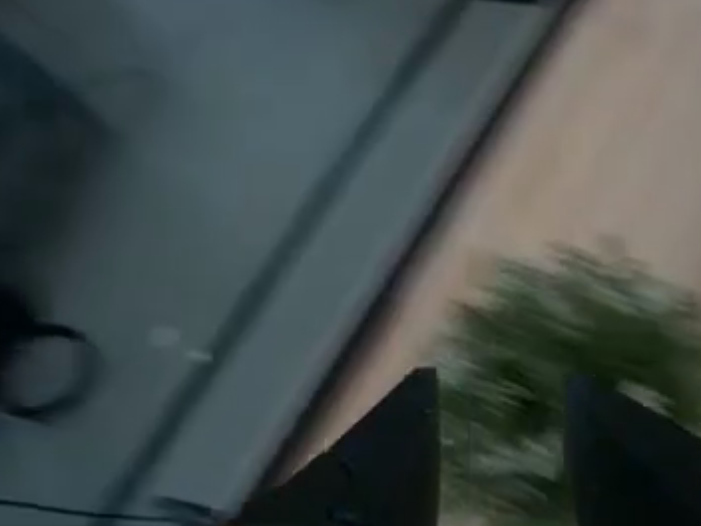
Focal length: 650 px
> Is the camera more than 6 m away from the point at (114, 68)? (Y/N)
N
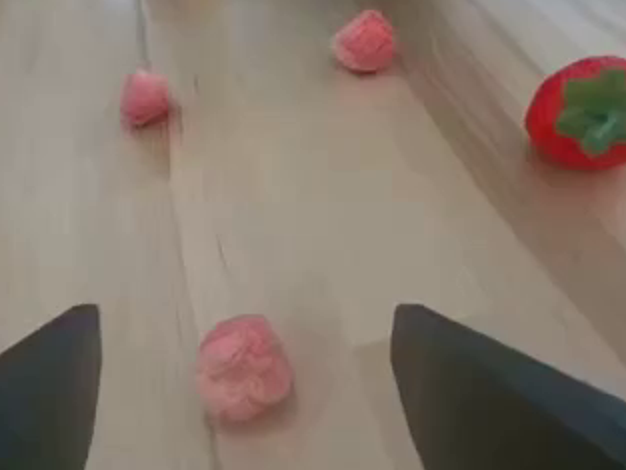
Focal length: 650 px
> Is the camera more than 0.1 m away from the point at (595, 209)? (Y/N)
Y
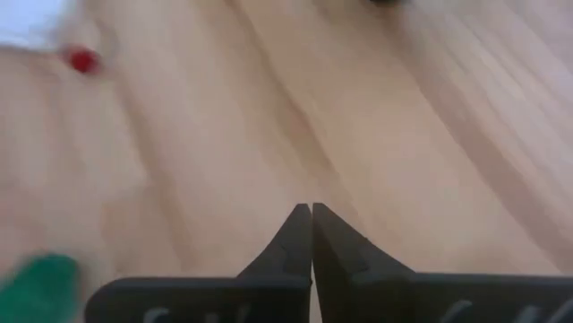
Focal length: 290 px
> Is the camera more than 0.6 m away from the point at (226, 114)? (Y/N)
N
